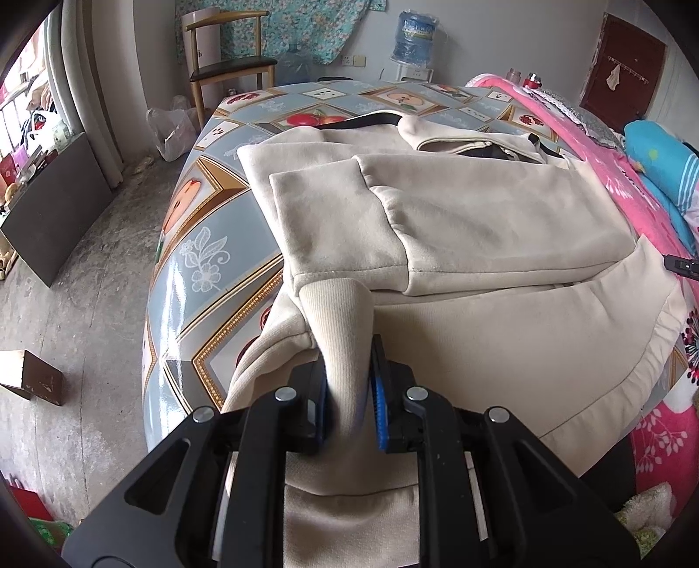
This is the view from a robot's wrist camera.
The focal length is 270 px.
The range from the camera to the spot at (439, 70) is 152 cm.
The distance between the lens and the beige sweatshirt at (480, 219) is 20 cm.
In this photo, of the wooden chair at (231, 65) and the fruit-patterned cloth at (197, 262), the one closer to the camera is the fruit-patterned cloth.
